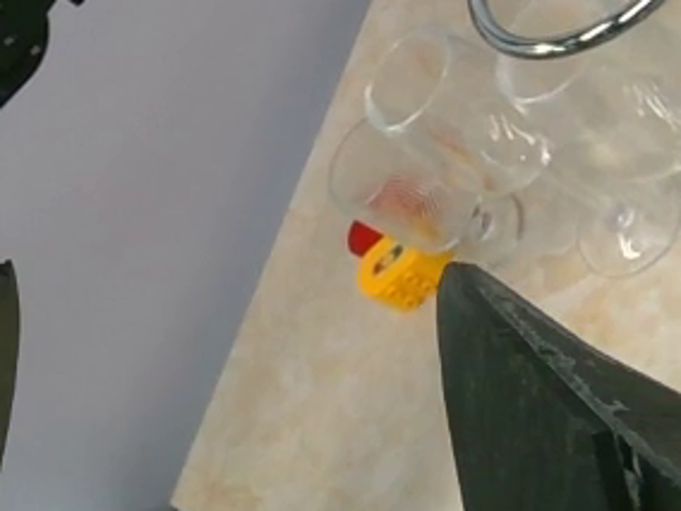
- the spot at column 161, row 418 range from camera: 0.925 metres
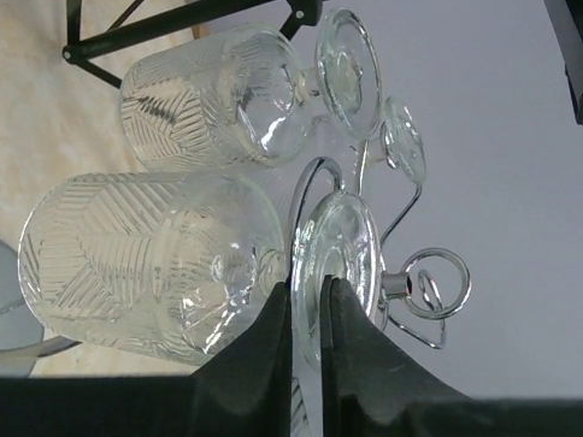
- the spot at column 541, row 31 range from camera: 0.657 metres
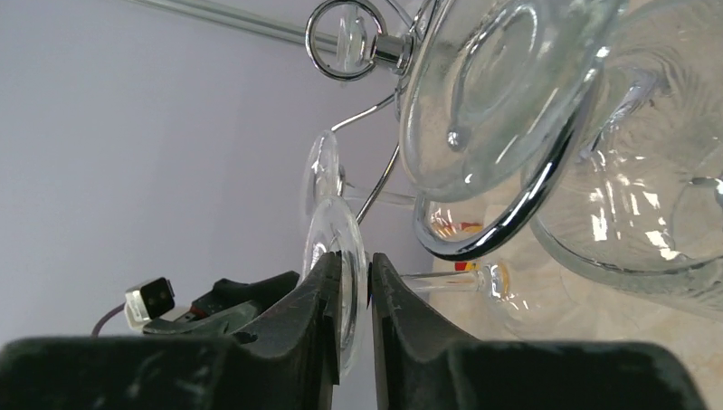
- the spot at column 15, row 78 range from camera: 0.725 metres
